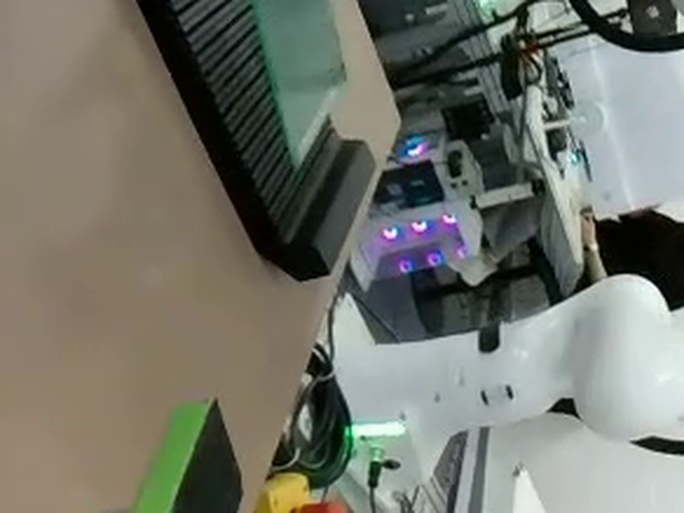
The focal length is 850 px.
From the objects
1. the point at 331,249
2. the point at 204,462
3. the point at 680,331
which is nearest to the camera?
the point at 204,462

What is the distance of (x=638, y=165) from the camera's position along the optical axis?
2611mm

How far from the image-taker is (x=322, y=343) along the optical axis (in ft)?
3.222

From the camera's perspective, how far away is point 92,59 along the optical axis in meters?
0.491

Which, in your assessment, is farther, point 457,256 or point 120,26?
point 457,256

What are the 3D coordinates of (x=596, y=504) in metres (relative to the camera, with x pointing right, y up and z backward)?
(1.068, -1.092, -3.455)

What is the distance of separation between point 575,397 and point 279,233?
437 millimetres

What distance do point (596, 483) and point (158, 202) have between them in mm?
3413

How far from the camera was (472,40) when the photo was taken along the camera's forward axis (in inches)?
96.29

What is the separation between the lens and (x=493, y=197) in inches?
110.49

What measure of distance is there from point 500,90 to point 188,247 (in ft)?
6.910

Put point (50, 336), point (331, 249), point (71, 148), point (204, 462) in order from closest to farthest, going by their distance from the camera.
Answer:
1. point (204, 462)
2. point (50, 336)
3. point (71, 148)
4. point (331, 249)

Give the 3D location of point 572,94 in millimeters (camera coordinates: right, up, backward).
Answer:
(741, 516, -2628)

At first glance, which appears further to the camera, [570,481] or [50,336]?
[570,481]

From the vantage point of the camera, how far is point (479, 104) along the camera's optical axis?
2.627 meters

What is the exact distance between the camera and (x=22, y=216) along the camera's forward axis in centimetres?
41.7

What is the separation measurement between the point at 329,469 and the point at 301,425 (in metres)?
0.056

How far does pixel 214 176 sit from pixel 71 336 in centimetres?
20.3

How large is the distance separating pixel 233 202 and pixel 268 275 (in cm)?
6.5

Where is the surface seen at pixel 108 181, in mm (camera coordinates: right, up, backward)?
(-138, 42, -489)

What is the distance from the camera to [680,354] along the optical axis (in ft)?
2.759

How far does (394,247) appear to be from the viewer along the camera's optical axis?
2.988m

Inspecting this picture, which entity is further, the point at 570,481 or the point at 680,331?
the point at 570,481
